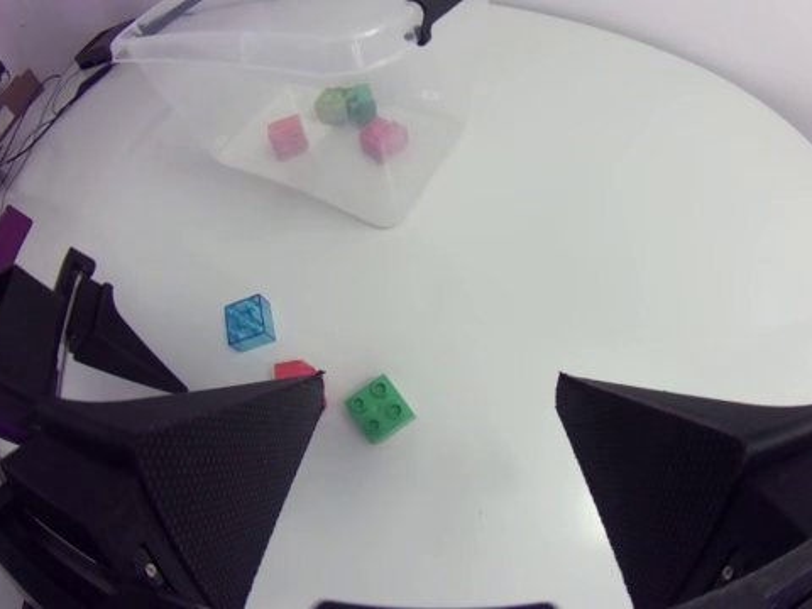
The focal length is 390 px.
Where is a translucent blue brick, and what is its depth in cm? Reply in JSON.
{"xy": [247, 313], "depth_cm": 24.7}
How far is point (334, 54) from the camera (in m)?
0.126
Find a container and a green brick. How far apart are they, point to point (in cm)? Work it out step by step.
Container: at (251, 61), depth ≈ 14.0 cm
Green brick: at (379, 408), depth ≈ 22.0 cm
Difference across the image ≈ 18.4 cm
Depth difference = 22.0 - 14.0 = 8.0 cm
Total distance = √(difference across the image² + depth difference²) = √(18.4² + 8.0²) = 20.1 cm
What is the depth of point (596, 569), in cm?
18.6
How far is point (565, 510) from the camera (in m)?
0.206
